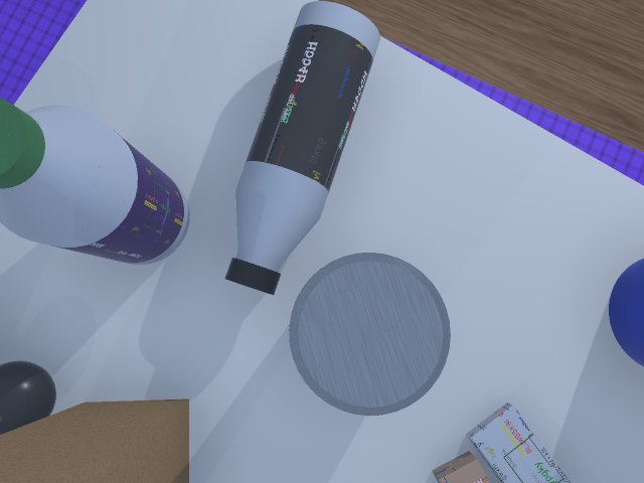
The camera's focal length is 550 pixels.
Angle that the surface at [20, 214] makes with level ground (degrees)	62
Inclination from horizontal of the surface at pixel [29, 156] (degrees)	90
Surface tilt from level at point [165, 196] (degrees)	90
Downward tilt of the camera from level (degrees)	83
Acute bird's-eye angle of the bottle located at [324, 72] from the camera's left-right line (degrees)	72
